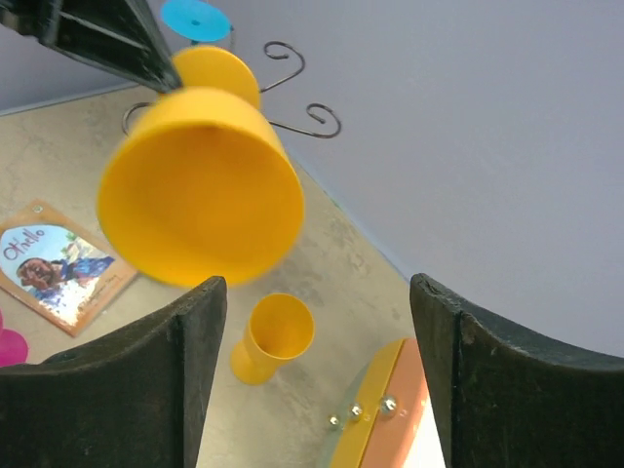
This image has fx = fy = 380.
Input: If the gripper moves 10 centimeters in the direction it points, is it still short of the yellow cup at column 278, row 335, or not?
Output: Yes.
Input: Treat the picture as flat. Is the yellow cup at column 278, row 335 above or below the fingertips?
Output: In the picture, the yellow cup at column 278, row 335 is below the fingertips.
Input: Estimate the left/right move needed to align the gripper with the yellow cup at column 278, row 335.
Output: 5.5 centimeters to the left or so.
